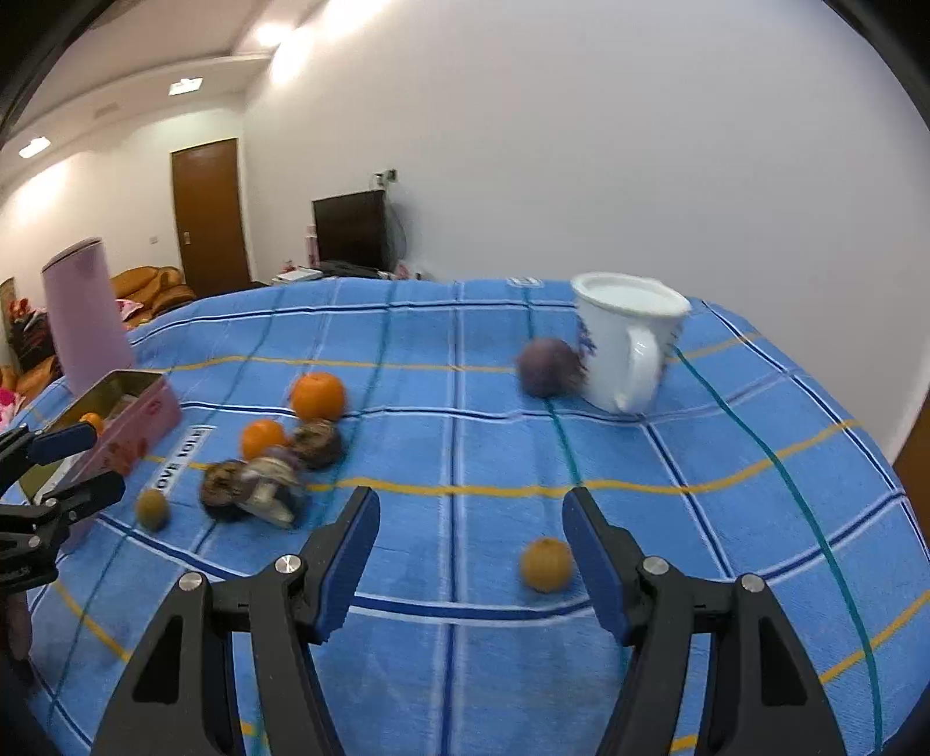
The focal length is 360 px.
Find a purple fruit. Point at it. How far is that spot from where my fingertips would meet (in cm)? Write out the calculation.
Where the fingertips would meet: pixel (472, 499), depth ≈ 12.9 cm
Purple fruit: pixel (547, 363), depth ≈ 27.4 cm
Forward = object depth - fingertip depth = 27.4 - 12.9 = 14.5 cm
Right of the fingertips ≈ 6.0 cm
Down from the fingertips ≈ -6.5 cm
Straight-line distance = sqrt(forward^2 + right^2 + down^2) = sqrt(14.5^2 + 6.0^2 + (-6.5)^2) = 17.0 cm
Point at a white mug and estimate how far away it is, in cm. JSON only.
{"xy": [631, 318], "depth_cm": 22.6}
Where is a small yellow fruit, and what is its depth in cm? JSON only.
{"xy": [547, 565], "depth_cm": 14.6}
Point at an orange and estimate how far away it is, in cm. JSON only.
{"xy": [318, 395], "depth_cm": 25.3}
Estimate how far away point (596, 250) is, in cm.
110.6
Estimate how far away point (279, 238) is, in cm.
277.2
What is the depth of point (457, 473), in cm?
21.8
